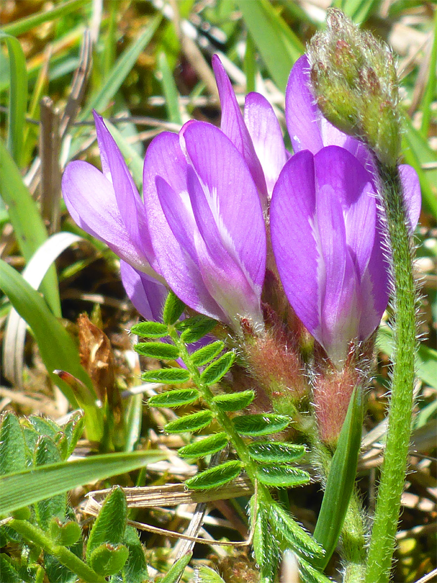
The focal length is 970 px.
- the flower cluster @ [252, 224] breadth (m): 0.021
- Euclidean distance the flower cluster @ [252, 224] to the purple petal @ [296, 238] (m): 0.003
